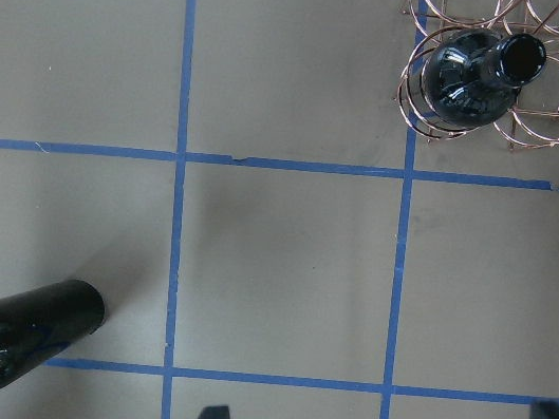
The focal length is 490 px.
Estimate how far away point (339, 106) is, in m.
0.52
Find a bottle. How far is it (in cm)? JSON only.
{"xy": [468, 82], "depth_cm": 34.1}
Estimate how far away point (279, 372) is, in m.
0.55
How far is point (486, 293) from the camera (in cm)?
53.7
